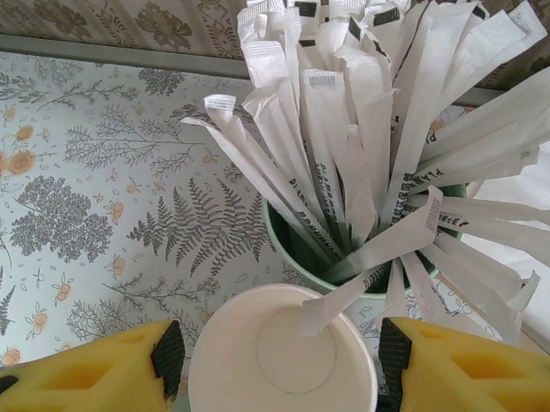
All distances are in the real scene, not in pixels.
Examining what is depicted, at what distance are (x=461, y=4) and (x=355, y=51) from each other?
1.76 inches

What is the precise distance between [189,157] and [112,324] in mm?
184

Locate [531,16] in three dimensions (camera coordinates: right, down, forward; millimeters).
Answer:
(94, -69, 123)

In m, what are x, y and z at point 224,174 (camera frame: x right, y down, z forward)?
(-0.053, -0.033, 0.364)

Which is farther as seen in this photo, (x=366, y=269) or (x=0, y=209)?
(x=0, y=209)

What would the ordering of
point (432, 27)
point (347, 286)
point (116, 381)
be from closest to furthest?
point (116, 381) < point (432, 27) < point (347, 286)

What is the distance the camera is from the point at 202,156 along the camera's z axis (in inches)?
14.69

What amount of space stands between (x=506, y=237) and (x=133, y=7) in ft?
1.38

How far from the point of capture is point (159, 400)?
78mm

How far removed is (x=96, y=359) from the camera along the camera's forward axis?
7.1cm

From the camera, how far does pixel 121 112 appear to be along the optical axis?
402 mm

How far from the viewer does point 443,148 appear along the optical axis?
0.17 meters

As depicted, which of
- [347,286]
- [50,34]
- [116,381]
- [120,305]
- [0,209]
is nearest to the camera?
[116,381]

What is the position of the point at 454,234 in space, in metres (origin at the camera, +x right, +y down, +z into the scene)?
(0.088, 0.014, 0.167)

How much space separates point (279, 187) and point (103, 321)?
0.881ft

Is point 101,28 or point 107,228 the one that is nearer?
point 107,228

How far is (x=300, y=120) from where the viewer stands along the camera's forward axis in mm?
146

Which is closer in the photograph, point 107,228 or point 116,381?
point 116,381

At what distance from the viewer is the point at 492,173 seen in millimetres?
147

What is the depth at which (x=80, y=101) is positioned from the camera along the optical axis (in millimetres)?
414

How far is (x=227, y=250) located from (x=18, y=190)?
26.0 centimetres

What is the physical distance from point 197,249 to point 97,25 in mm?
313

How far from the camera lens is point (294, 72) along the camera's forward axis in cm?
12.5
